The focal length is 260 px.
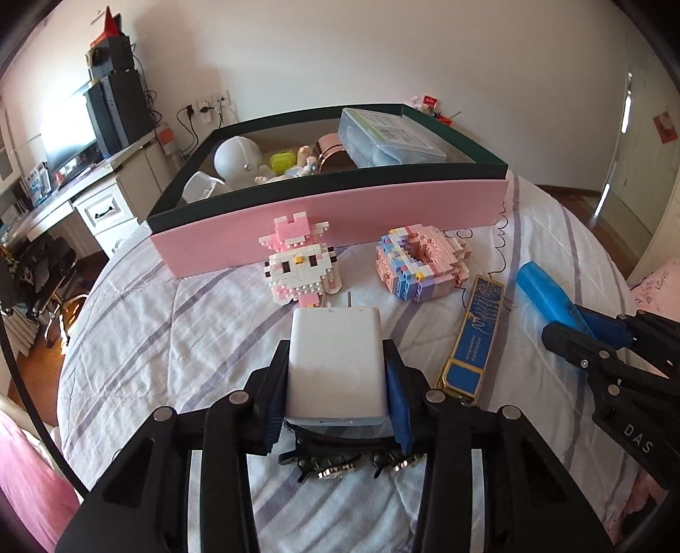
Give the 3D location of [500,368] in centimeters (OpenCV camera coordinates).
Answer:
(9.2, 4.9, 11.7)

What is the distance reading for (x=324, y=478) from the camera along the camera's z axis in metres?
0.088

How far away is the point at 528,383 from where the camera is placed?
0.107m

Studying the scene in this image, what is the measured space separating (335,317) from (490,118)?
177.0 centimetres

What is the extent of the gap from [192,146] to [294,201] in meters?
1.340

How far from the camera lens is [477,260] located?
170 millimetres

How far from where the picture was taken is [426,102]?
111.7cm

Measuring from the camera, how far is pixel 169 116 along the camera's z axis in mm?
953

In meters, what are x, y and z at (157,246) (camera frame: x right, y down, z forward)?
(-0.131, -0.025, 0.161)

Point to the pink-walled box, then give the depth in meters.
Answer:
[340,212], 0.170 meters

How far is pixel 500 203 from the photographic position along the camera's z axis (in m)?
0.183

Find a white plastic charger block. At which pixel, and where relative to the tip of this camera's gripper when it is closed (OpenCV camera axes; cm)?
(335,353), offset (0.1, -0.5, -2.9)

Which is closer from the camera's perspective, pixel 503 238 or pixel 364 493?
pixel 364 493

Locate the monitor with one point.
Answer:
(63, 144)

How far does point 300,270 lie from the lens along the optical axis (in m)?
0.147

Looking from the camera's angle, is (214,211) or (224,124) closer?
(214,211)

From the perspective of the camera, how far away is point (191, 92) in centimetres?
90.0

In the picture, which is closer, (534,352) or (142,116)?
(534,352)

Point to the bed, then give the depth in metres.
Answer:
(170, 340), 0.143 metres

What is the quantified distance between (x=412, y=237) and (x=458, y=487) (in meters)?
0.148

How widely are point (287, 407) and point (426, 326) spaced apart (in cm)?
9.0
